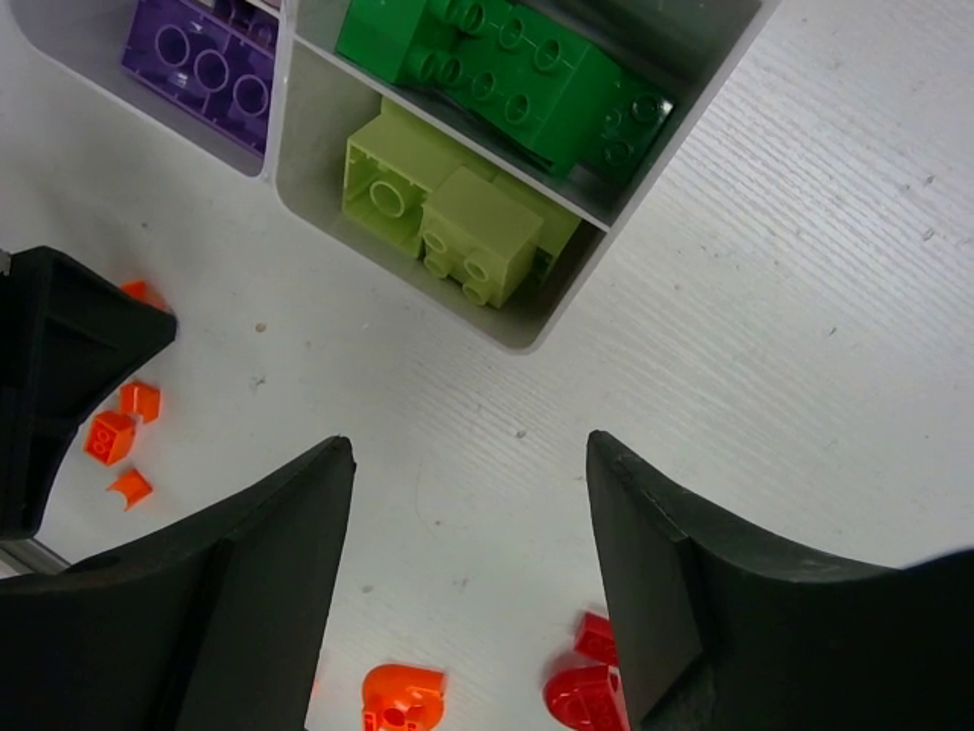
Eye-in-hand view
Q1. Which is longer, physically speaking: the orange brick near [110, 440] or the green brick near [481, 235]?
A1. green brick

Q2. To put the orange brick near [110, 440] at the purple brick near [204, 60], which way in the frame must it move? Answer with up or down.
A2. up

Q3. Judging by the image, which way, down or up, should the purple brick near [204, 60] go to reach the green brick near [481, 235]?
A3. down

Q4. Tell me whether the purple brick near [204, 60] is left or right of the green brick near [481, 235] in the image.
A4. left

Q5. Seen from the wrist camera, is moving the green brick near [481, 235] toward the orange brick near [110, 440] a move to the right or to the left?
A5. left

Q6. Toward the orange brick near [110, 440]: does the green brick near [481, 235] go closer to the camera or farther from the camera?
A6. farther

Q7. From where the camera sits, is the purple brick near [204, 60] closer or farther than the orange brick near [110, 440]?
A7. closer

